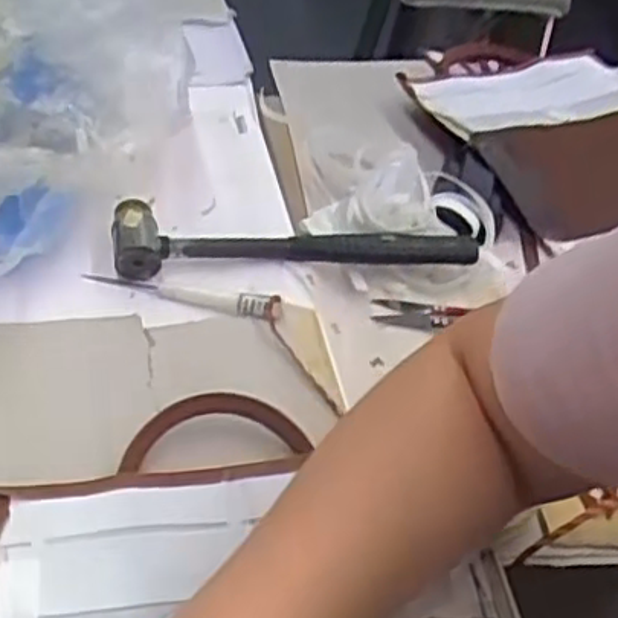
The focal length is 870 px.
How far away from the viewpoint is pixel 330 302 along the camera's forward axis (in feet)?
1.91

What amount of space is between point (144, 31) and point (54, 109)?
85 mm

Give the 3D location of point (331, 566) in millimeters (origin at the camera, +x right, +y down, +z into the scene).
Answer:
(9, 99, 331)

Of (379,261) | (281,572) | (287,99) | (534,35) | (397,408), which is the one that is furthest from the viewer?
(534,35)

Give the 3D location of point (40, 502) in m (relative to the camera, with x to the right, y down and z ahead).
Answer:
(-0.132, 0.095, 0.410)

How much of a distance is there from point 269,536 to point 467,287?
1.063 ft

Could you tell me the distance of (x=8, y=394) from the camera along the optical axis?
1.585ft

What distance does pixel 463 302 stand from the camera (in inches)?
24.24

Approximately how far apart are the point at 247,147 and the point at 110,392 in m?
0.27

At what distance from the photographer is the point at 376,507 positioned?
34.8 cm

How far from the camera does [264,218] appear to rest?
66.5cm

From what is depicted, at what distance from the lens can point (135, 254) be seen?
0.55 m

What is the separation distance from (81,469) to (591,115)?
0.55 metres

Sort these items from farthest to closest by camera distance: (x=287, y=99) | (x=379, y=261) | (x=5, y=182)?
1. (x=287, y=99)
2. (x=379, y=261)
3. (x=5, y=182)

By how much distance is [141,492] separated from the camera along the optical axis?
423 millimetres

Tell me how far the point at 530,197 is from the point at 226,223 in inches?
8.59

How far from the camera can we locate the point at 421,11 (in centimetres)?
162.0

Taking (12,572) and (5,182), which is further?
(5,182)

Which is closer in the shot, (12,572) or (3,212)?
(12,572)

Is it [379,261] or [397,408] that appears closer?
[397,408]

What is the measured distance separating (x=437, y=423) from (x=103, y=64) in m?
0.33

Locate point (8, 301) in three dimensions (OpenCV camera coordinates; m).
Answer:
(-0.188, -0.005, 0.532)

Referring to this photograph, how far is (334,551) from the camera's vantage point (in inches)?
13.19
